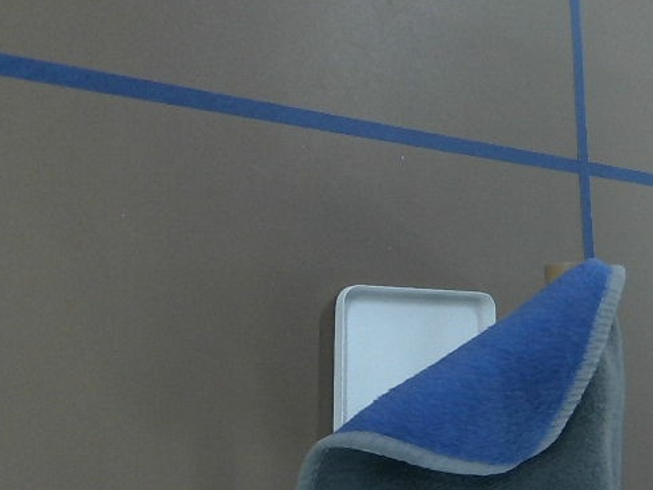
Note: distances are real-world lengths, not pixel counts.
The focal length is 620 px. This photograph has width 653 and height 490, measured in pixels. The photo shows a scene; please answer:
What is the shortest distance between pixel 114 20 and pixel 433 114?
0.18 meters

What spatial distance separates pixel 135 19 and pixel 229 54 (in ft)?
0.15

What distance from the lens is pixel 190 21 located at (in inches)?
12.35

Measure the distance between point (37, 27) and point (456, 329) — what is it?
0.26 meters

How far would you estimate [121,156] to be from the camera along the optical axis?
0.952 ft

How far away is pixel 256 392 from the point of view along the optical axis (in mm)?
304

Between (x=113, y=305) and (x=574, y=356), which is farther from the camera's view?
(x=113, y=305)

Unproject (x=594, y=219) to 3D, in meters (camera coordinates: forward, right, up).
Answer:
(0.434, 0.193, 0.019)

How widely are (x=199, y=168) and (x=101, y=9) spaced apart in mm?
84

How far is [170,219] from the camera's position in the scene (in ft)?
0.97

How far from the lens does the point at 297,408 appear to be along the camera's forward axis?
31.3 cm

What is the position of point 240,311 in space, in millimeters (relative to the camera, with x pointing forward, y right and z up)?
(306, -42, -33)

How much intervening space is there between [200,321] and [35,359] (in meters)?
0.07

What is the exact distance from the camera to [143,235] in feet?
0.95

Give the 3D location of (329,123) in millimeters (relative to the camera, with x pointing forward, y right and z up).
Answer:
(343, 2, 67)

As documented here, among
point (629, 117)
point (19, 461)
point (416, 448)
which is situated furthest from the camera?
point (629, 117)

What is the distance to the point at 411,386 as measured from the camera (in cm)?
19.7

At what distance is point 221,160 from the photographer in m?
0.31

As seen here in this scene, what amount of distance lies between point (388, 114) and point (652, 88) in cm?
26.2

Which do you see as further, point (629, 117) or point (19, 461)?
point (629, 117)

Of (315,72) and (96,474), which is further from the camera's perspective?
(315,72)

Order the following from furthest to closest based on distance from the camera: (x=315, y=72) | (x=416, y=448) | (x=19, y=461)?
(x=315, y=72)
(x=19, y=461)
(x=416, y=448)

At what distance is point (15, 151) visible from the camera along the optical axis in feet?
0.89
